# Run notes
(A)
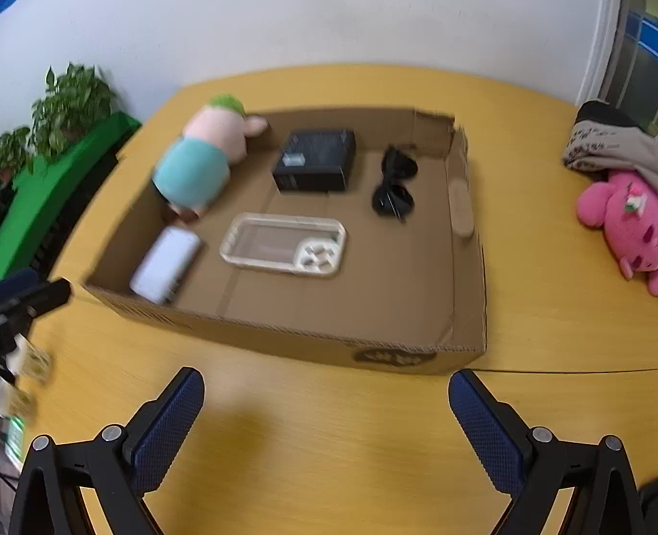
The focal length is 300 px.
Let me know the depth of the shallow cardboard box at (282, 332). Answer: Measured from the camera, the shallow cardboard box at (282, 332) is 22.3 centimeters away.
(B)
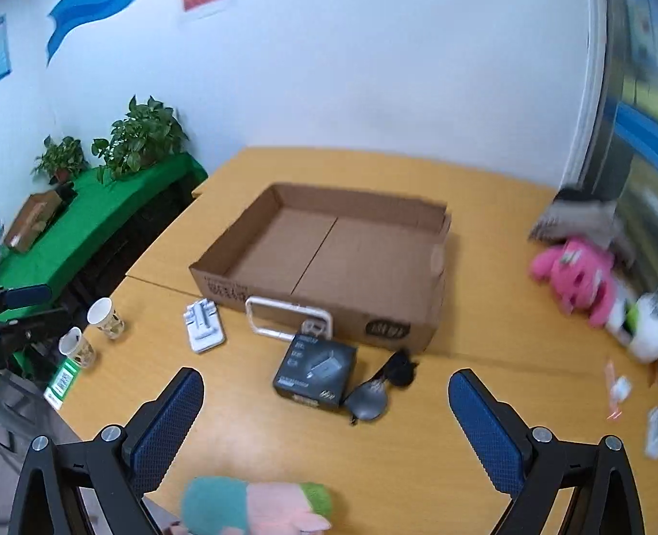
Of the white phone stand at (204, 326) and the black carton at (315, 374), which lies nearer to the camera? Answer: Looking at the white phone stand at (204, 326) and the black carton at (315, 374), what sits nearer the lens is the black carton.
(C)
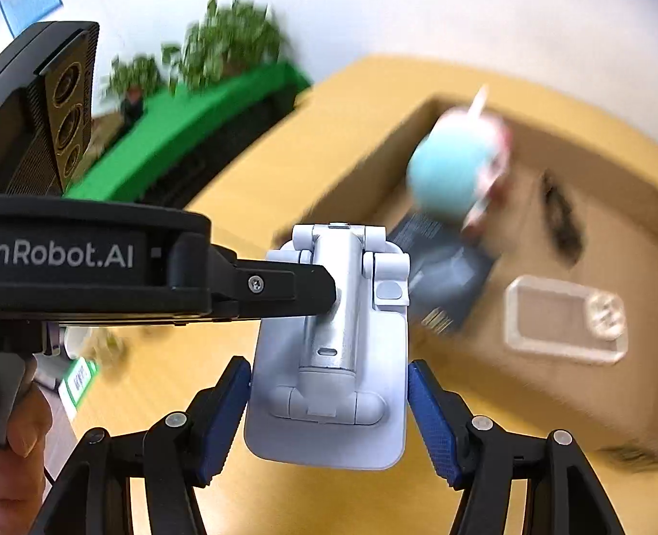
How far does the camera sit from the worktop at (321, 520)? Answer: From where the picture was taken, the worktop at (321, 520) is about 16.8 centimeters away.
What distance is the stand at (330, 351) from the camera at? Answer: The camera sees the stand at (330, 351) at a depth of 10.2 centimeters.
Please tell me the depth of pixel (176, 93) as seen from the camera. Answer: Pixel (176, 93) sits 106.9 centimeters from the camera.
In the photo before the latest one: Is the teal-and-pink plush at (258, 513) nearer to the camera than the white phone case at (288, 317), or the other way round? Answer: Between the teal-and-pink plush at (258, 513) and the white phone case at (288, 317), the nearer to the camera turns out to be the teal-and-pink plush.
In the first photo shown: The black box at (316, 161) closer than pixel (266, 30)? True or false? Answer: true
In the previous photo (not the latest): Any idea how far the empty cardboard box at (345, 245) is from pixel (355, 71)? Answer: Measured in 3D, the distance from the empty cardboard box at (345, 245) to pixel (355, 71) is 68.0 centimeters.
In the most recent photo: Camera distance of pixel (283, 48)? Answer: The distance from the camera to pixel (283, 48) is 92.7 centimeters.
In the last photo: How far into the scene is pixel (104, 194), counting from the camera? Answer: Looking through the camera, pixel (104, 194) is about 62.6 centimeters away.
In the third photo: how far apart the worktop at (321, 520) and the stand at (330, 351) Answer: A string stretched from the worktop at (321, 520) to the stand at (330, 351) would measure 17.9 centimeters.
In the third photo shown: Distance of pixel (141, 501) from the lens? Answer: Pixel (141, 501) lies at roughly 18.4 centimeters from the camera.
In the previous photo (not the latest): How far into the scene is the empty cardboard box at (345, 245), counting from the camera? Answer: The estimated depth of the empty cardboard box at (345, 245) from the camera is 67.9 centimeters.
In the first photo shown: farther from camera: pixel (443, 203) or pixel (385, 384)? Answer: Of pixel (443, 203) and pixel (385, 384), the more remote from the camera is pixel (443, 203).
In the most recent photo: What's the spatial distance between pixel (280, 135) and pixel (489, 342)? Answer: The 3D distance between pixel (280, 135) and pixel (489, 342) comes to 47.0 centimeters.
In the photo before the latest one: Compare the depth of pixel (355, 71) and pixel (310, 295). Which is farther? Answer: Comparing how far pixel (355, 71) and pixel (310, 295) are from the camera, the farther is pixel (355, 71).
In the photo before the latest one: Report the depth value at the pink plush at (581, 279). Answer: From the lens, the pink plush at (581, 279) is about 46.9 centimeters away.
